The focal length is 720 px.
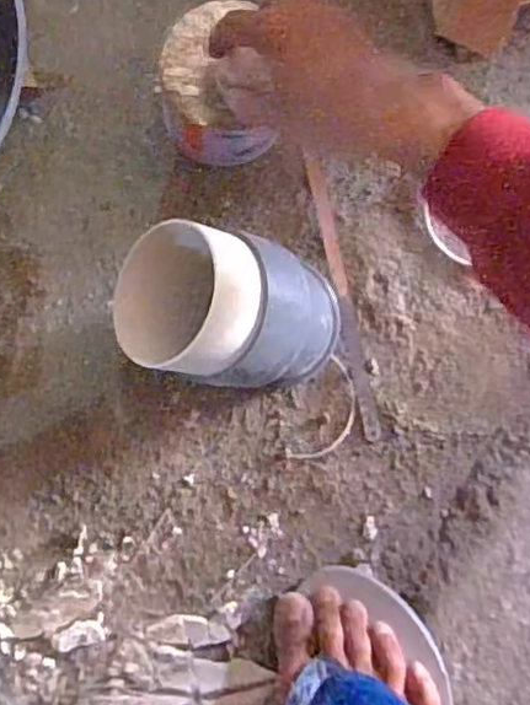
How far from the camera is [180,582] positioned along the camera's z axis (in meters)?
0.56

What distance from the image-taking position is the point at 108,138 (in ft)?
1.83

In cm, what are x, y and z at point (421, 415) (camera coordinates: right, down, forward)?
(11.5, 4.2, 57.2)

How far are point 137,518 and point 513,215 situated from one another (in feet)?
1.15

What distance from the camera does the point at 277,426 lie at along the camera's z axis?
1.844ft

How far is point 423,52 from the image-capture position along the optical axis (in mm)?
583

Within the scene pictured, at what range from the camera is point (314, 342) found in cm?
47.5

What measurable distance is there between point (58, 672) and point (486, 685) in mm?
290

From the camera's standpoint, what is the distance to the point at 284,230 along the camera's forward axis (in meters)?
0.56

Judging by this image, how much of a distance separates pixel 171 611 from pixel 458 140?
15.19 inches

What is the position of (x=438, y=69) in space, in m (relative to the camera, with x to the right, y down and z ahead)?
(0.144, -0.238, 0.580)

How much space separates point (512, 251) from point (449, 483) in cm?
25.9

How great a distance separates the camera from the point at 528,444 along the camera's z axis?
55.8 cm

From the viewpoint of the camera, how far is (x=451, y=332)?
0.58m

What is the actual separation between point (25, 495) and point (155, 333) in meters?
0.20

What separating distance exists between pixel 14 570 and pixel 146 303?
0.24m

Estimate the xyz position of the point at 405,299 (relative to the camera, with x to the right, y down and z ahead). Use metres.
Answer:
(0.108, -0.046, 0.579)

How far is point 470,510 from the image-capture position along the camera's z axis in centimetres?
54.9
